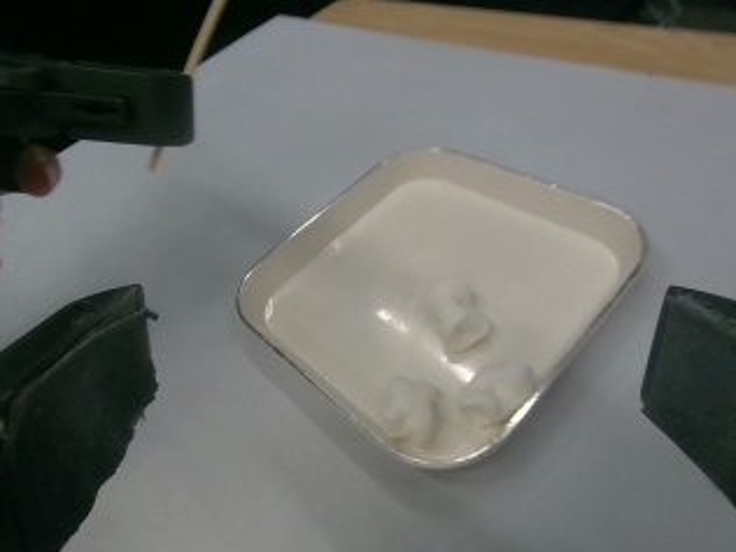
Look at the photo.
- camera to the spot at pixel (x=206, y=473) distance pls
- 0.211 m.
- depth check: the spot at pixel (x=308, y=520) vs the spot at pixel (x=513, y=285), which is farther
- The spot at pixel (x=513, y=285).
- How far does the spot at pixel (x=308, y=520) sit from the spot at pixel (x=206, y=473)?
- 0.052 m.
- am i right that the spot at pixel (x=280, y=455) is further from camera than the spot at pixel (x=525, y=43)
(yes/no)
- No.
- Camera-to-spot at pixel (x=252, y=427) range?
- 0.221 m.
